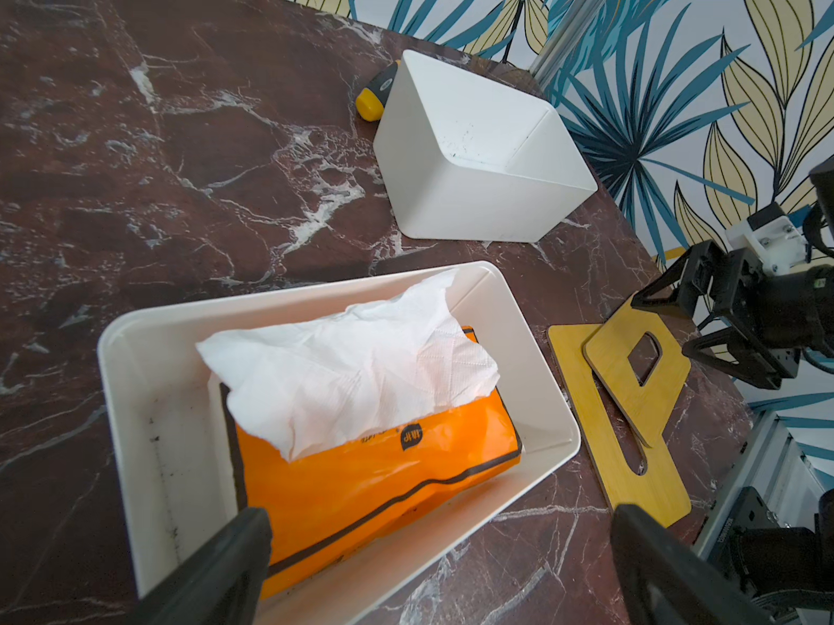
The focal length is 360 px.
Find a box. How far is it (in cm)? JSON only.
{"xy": [485, 171], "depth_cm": 29.7}
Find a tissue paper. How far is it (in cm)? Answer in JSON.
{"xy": [329, 380], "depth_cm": 16.1}
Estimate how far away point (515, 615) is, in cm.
25.1
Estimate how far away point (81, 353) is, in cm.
19.7
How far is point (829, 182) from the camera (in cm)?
22.5
